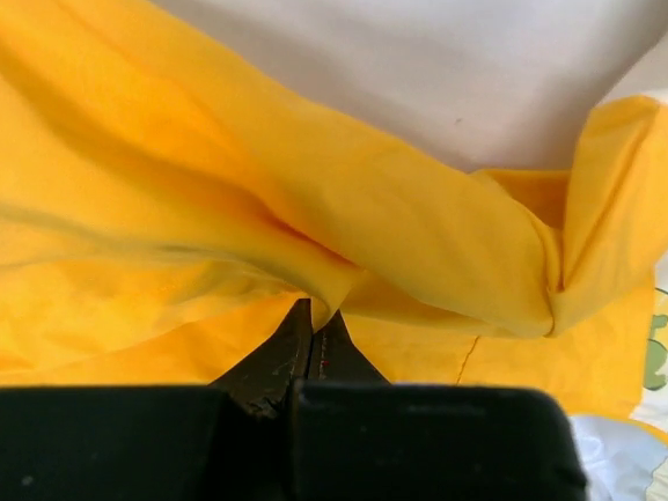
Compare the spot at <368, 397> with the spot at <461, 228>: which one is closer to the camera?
the spot at <368, 397>
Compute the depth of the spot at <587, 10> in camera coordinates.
19.3 cm
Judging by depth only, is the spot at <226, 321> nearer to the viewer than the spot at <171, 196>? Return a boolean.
false
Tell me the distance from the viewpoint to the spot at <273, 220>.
18.5 cm
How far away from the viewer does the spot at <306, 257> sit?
18.4 cm
